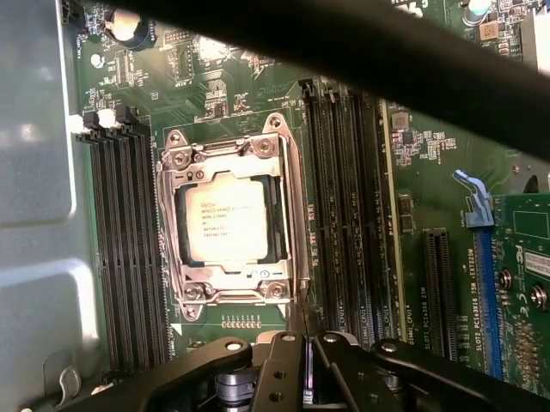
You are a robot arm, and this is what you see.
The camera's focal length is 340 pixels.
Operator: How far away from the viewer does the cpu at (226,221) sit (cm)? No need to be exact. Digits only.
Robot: 17
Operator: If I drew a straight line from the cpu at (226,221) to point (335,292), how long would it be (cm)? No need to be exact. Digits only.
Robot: 6
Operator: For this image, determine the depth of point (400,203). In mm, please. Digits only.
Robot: 153
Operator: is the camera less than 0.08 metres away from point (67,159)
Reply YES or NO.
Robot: NO
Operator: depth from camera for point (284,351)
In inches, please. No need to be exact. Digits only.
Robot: 4
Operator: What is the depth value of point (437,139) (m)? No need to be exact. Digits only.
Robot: 0.15
